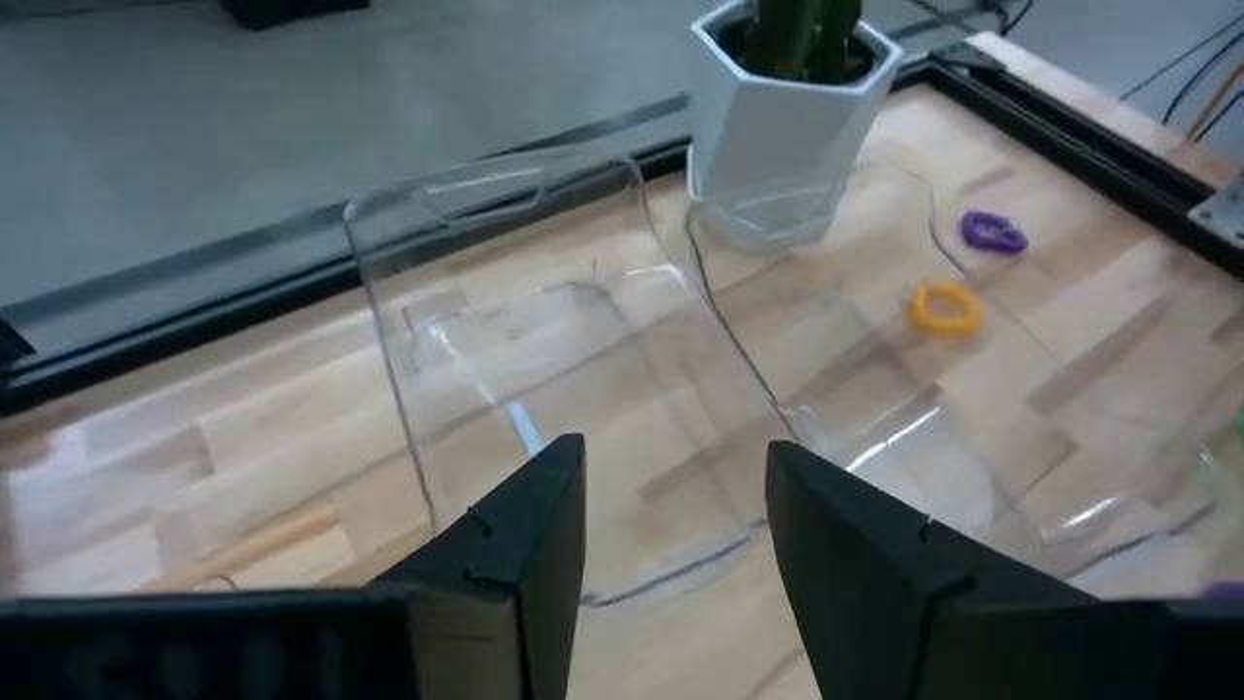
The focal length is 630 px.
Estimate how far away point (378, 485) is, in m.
0.351
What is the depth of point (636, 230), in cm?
49.8
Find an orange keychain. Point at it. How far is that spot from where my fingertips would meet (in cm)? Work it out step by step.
Where the fingertips would meet: pixel (686, 466), depth ~ 11.0 cm
Orange keychain: pixel (943, 323), depth ~ 46.1 cm
Ahead = object depth - fingertip depth = 46.1 - 11.0 = 35.1 cm
Right of the fingertips ~ 22.2 cm
Down from the fingertips ~ -4.3 cm
Straight-line distance = sqrt(ahead**2 + right**2 + down**2) = sqrt(35.1**2 + 22.2**2 + (-4.3)**2) = 41.8 cm
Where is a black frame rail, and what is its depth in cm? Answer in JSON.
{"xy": [1151, 187], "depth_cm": 57.9}
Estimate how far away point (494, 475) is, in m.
0.363
